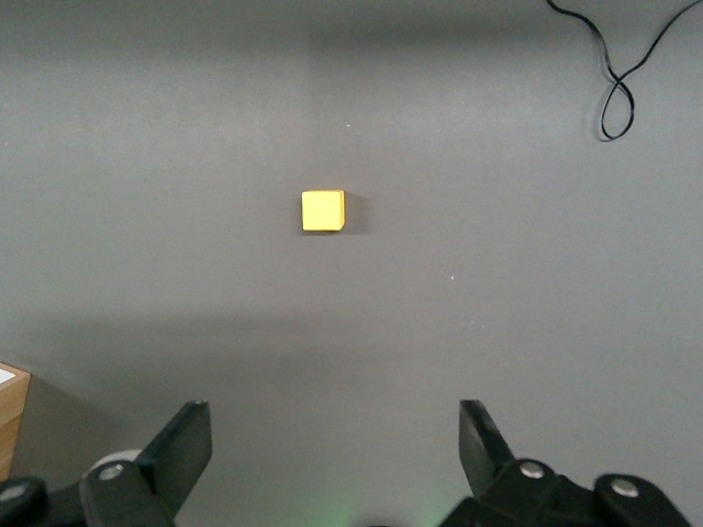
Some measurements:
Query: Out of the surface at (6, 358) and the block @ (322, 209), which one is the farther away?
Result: The surface at (6, 358), by depth.
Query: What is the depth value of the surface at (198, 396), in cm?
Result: It's 68 centimetres away.
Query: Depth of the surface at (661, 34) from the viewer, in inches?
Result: Estimated at 21 inches.
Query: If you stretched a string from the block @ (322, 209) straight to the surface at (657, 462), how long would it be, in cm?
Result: Roughly 63 centimetres in a straight line.
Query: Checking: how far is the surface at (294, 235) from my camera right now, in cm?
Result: 62 centimetres from the camera.
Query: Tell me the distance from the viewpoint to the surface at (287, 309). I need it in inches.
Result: Estimated at 25 inches.
